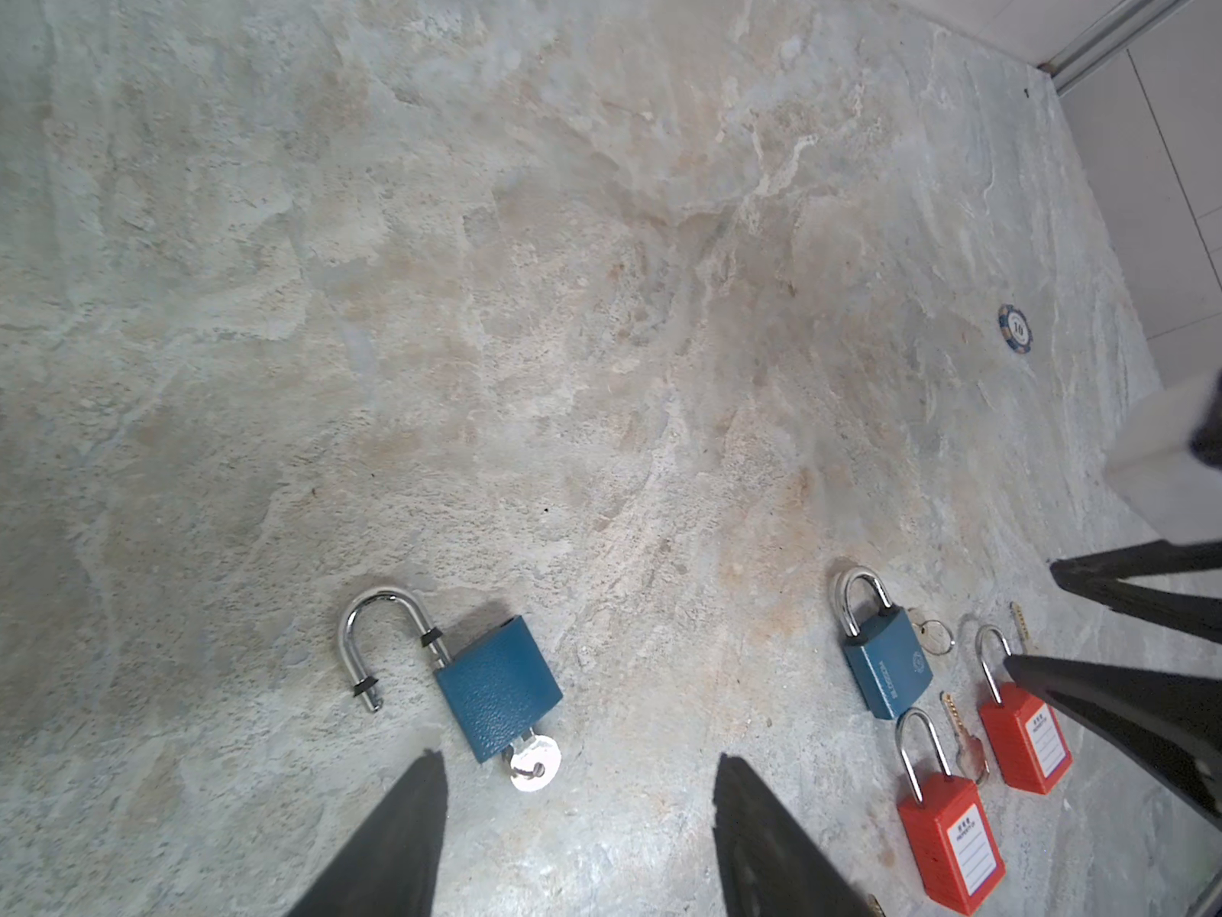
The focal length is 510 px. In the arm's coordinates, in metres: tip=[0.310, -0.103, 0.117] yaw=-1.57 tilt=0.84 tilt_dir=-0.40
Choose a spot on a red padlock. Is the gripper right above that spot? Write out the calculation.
Red padlock: at (943, 816)
Where the gripper would land: (460, 722)
Error right in the picture ≈ 0.241 m
Error up in the picture ≈ -0.053 m
Picture right, in the arm's axes = (cos(yaw), sin(yaw)) = (cos(-1.57), sin(-1.57)) = (0.001, -1.000)
Picture up, in the arm's axes = (-sin(yaw), cos(yaw)) = (1.000, 0.001)
Move = error right × picture right + error up × picture up = 0.241 × (0.001, -1.000) + (-0.053) × (1.000, 0.001) = (-0.053, -0.241) m
Target = tip + move = (0.310, -0.103) + (-0.053, -0.241) = (0.257, -0.344) m
Length of the move = √((-0.053)² + (-0.241)²) = 0.247 m
Lined up (within 0.02 m)? 0.247 ≥ 0.02, so no
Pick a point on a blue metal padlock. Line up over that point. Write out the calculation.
Blue metal padlock: at (882, 647)
Where the gripper would land: (460, 722)
Error right in the picture ≈ 0.217 m
Error up in the picture ≈ 0.022 m
Picture right, in the arm's axes = (cos(yaw), sin(yaw)) = (cos(-1.57), sin(-1.57)) = (0.001, -1.000)
Picture up, in the arm's axes = (-sin(yaw), cos(yaw)) = (1.000, 0.001)
Move = error right × picture right + error up × picture up = 0.217 × (0.001, -1.000) + 0.022 × (1.000, 0.001) = (0.022, -0.217) m
Target = tip + move = (0.310, -0.103) + (0.022, -0.217) = (0.332, -0.320) m
Length of the move = √(0.022² + (-0.217)²) = 0.218 m
Lined up already (within 0.02 m)? 0.218 ≥ 0.02, so no
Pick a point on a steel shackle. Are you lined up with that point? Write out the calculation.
Steel shackle: at (913, 711)
Where the gripper would land: (460, 722)
Error right in the picture ≈ 0.246 m
Error up in the picture ≈ -0.009 m, after correcting for the viewing angle (in raw pixels, the point is above the landing spot)
Picture right, in the arm's axes = (cos(yaw), sin(yaw)) = (cos(-1.57), sin(-1.57)) = (0.001, -1.000)
Picture up, in the arm's axes = (-sin(yaw), cos(yaw)) = (1.000, 0.001)
Move = error right × picture right + error up × picture up = 0.246 × (0.001, -1.000) + (-0.009) × (1.000, 0.001) = (-0.009, -0.246) m
Target = tip + move = (0.310, -0.103) + (-0.009, -0.246) = (0.301, -0.349) m
Length of the move = √((-0.009)² + (-0.246)²) = 0.246 m
Lined up (within 0.02 m)? 0.246 ≥ 0.02, so no
